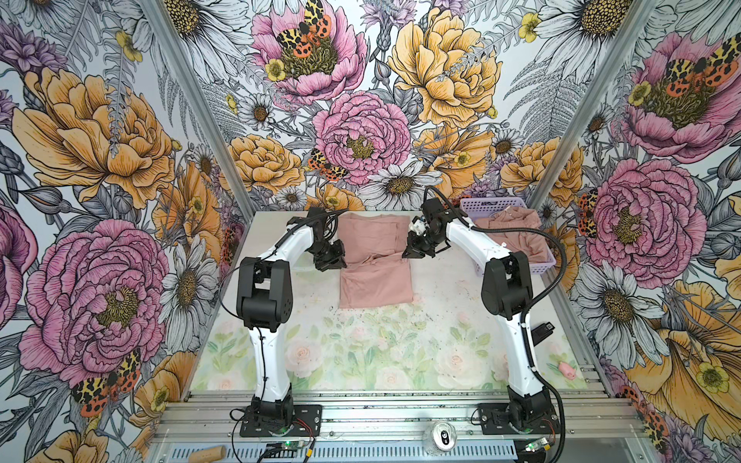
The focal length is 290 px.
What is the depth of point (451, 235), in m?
0.761
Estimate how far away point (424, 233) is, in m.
0.899
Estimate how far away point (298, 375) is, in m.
0.828
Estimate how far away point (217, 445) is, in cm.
70.4
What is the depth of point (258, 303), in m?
0.564
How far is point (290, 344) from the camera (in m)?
0.887
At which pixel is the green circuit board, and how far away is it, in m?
(290, 445), 0.719 m
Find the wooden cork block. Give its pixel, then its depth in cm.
(220, 451), 69.4 cm
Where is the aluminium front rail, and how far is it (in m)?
(403, 420), 0.771 m
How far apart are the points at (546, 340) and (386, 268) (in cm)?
53.7
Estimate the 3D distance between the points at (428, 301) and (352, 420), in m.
0.412
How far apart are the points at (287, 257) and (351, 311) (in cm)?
40.7
